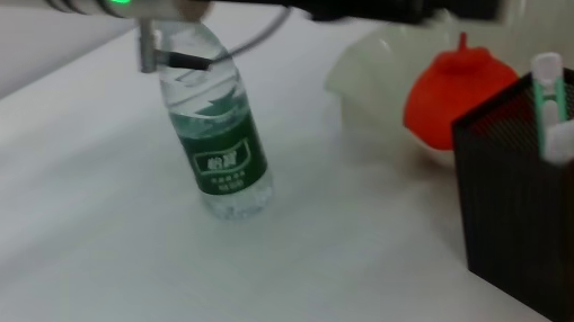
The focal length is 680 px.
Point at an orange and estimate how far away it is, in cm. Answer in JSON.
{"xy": [460, 83], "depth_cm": 48.7}
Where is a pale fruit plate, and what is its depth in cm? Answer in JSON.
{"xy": [382, 65], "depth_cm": 58.7}
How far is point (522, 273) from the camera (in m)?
0.384
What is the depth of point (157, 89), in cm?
77.2
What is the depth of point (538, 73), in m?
0.374
